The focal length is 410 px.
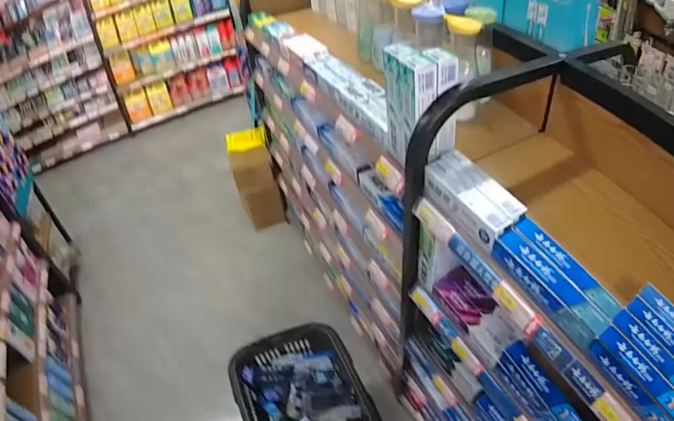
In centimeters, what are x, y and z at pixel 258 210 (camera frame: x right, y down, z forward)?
(-42.7, 0.1, 221.9)

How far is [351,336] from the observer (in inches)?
68.58

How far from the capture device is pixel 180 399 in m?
2.014

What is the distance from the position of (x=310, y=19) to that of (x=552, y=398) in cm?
152.9

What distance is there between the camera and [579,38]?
0.731 m

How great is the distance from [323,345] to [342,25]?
1110 mm

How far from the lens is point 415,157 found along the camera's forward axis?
701 millimetres

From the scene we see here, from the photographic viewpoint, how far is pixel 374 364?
5.431 feet

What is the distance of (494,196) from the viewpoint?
2.077ft

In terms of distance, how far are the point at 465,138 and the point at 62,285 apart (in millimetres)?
2094

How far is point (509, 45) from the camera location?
81.1 cm

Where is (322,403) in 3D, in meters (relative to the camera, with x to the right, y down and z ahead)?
(-0.046, 0.602, 1.191)

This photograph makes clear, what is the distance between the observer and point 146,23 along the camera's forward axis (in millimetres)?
2493

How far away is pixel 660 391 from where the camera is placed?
35.9 centimetres

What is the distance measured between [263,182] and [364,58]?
1158 millimetres

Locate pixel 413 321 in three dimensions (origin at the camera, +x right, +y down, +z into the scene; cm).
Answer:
(20.6, 30.4, 108.4)

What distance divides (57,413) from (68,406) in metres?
0.156

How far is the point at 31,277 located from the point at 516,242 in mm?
1954
